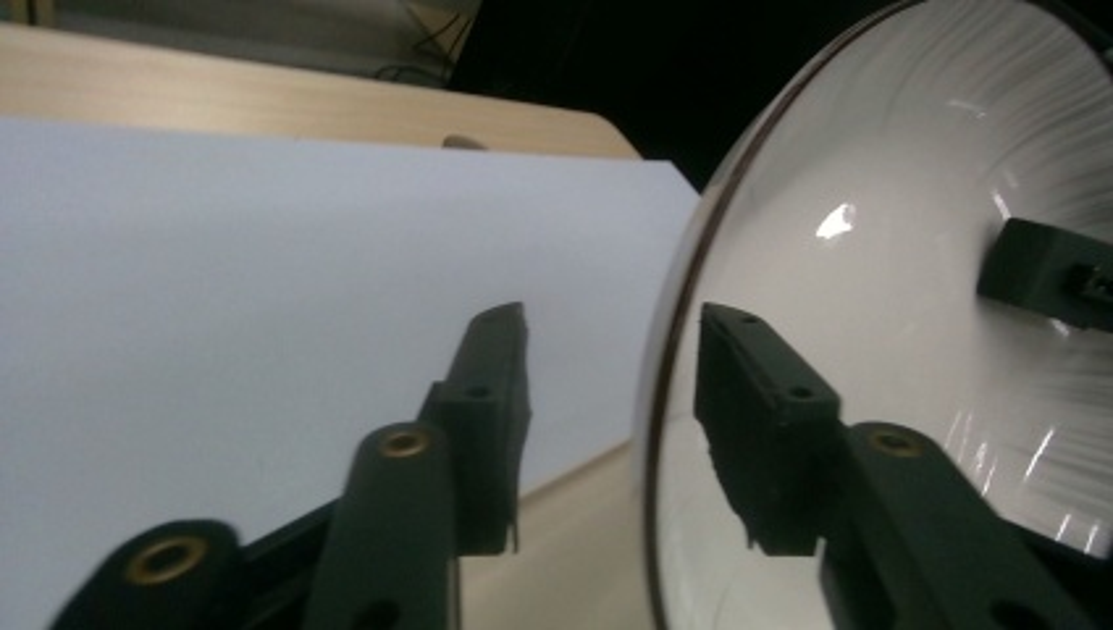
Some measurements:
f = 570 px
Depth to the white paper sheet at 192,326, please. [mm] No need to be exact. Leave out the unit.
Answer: 224
